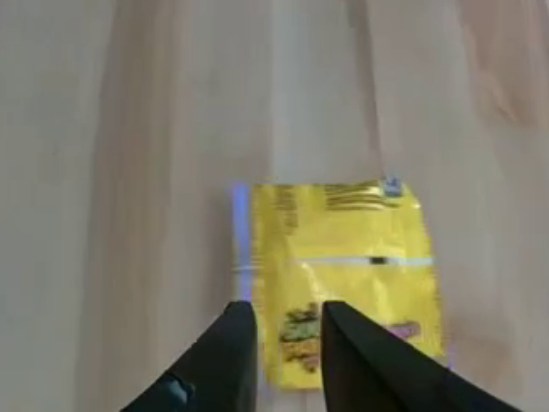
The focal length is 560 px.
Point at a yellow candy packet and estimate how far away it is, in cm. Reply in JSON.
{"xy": [331, 238], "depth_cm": 20.5}
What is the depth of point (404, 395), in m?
0.069
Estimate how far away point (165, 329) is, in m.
0.210
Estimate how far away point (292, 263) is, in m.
0.200
